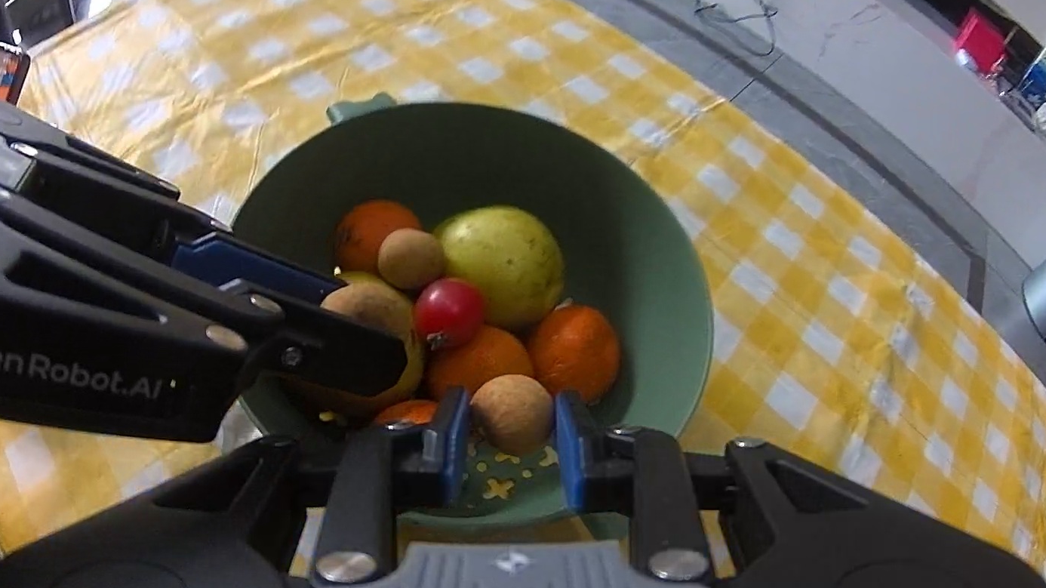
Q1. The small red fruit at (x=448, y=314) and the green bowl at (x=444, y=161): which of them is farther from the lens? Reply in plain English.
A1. Measured from the camera, the farther of the small red fruit at (x=448, y=314) and the green bowl at (x=444, y=161) is the green bowl.

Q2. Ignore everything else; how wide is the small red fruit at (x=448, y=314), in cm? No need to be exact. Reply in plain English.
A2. The small red fruit at (x=448, y=314) is roughly 3 centimetres across.

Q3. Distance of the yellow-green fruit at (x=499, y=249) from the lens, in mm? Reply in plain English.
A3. The camera sees the yellow-green fruit at (x=499, y=249) at a depth of 249 millimetres.

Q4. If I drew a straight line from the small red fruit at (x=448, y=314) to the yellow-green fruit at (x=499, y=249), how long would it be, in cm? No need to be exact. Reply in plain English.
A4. The real-world distance between the small red fruit at (x=448, y=314) and the yellow-green fruit at (x=499, y=249) is approximately 4 centimetres.

